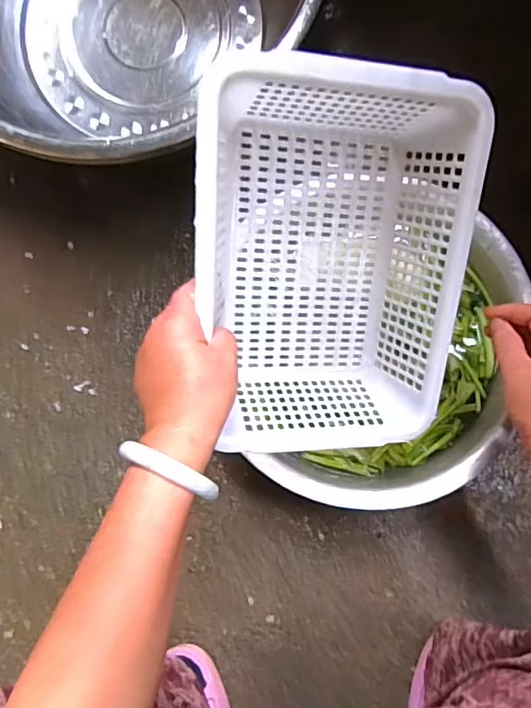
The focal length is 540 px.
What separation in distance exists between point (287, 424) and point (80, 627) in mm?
232

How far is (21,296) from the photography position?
729mm

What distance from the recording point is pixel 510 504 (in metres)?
0.613

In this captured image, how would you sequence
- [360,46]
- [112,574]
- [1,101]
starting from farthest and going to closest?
[360,46]
[1,101]
[112,574]

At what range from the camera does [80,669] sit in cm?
29.9

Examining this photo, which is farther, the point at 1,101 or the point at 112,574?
the point at 1,101

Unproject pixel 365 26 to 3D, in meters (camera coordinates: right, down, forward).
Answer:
(0.150, -0.475, 0.827)

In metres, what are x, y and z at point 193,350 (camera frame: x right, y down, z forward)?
(-0.049, 0.000, 0.381)

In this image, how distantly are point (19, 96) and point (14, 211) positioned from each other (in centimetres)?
13.8

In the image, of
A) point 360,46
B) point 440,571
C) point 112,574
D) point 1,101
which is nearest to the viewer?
point 112,574

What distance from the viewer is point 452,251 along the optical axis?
17.50 inches

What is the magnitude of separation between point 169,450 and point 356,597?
1.241ft

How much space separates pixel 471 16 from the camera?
2.488 feet

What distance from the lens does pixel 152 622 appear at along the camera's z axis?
32.6cm

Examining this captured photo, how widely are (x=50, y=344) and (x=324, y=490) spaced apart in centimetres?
40.6

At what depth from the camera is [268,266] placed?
0.500 metres

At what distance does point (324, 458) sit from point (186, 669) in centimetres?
27.9

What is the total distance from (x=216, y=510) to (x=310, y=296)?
29.3 cm

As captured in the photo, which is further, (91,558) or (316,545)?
(316,545)

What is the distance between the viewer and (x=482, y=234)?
0.574 meters

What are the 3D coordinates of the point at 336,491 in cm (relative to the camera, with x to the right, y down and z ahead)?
(7.3, 14.0, 53.0)

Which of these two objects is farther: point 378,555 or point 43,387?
point 43,387

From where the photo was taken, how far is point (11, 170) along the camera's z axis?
754 millimetres
